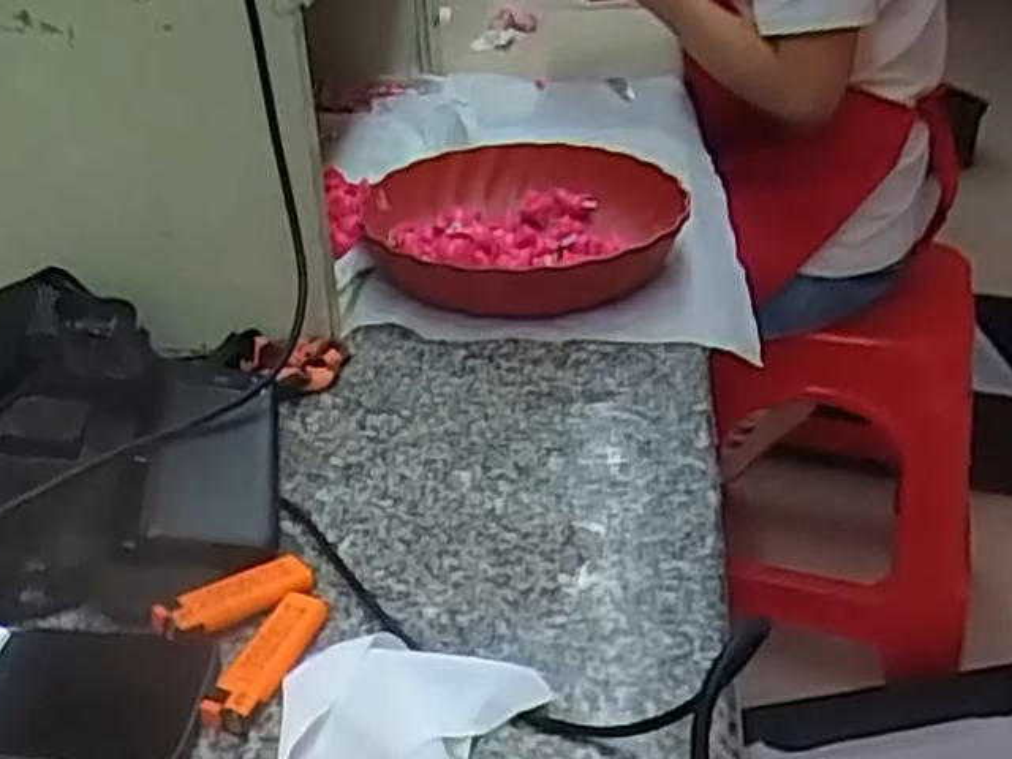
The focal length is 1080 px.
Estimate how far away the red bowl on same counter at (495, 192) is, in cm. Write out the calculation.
Edges: (362, 218), (687, 218)
Physical span ~ 25.8 cm
Span in the image = 687 - 362 = 325 px
Depth = focal length * physical span / span in the image = 1080 * 25.8 / 325 = 85.7 cm
